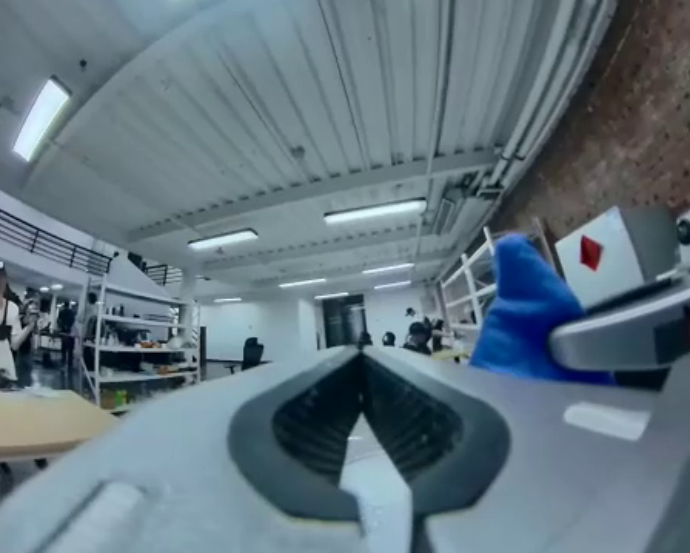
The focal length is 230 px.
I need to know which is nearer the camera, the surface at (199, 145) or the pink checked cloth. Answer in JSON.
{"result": null}
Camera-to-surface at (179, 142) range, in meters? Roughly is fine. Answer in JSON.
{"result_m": 1.5}
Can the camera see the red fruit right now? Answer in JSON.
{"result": false}
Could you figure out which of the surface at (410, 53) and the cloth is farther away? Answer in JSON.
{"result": "surface at (410, 53)"}
